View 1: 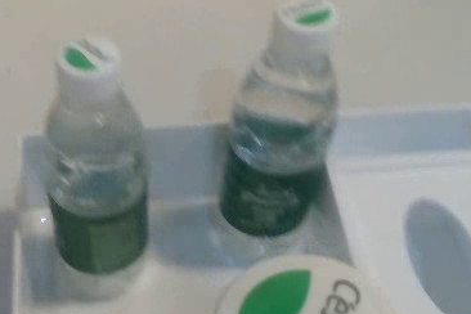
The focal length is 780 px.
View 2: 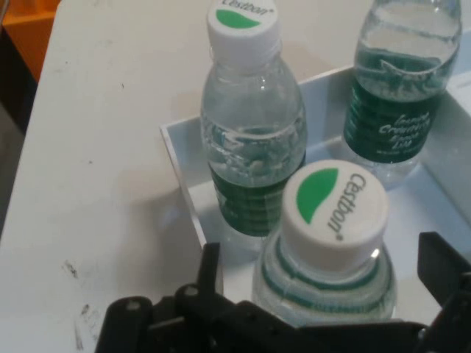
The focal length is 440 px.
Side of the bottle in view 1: left.
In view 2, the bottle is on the right.
